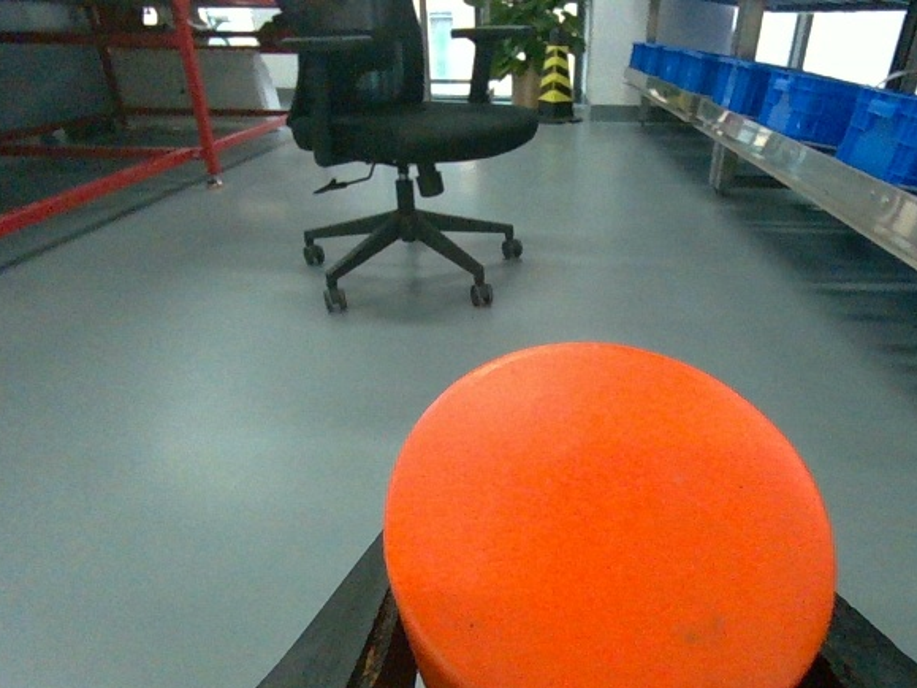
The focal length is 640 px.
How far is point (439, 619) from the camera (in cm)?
6.1
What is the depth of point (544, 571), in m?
0.061
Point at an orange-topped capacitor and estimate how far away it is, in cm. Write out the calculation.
Location: (610, 539)
Edges: (385, 551), (835, 551)
Size in the image = 835 - 385 = 450 px
Actual size ≈ 4.5 cm
Distance from the camera = focal length * actual size / size in the image = 640 * 4.5 / 450 = 6.4 cm
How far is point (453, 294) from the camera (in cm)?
168.7
